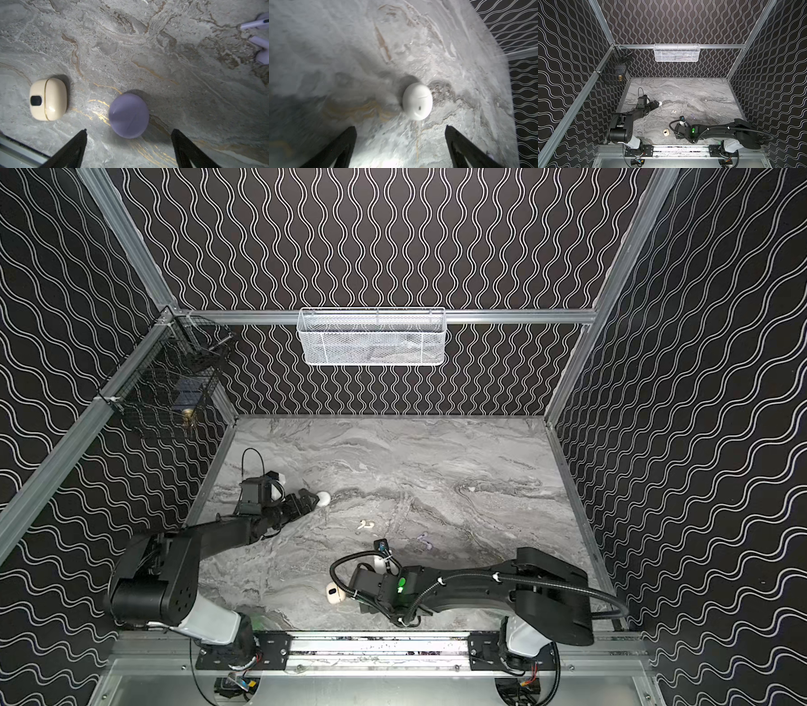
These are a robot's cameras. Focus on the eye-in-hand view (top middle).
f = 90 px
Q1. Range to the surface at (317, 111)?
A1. 8 cm

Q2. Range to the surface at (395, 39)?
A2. 14 cm

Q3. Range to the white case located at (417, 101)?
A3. 13 cm

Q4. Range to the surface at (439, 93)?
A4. 19 cm

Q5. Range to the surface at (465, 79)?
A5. 25 cm

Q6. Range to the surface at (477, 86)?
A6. 29 cm

